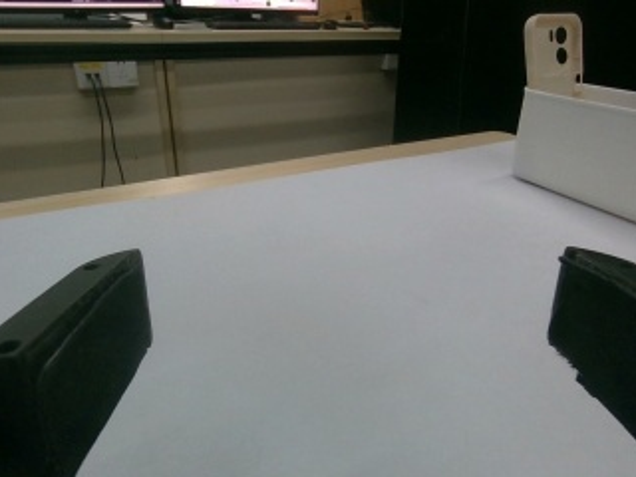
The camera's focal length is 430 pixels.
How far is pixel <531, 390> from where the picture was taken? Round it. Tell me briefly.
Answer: Looks like 22 cm.
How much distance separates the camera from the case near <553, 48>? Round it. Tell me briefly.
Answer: 46 cm or so.
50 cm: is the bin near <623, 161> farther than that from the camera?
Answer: No
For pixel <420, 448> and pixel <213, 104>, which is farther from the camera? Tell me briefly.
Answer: I think pixel <213, 104>.
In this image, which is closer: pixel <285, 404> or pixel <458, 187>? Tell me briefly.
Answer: Pixel <285, 404>, by the look of it.
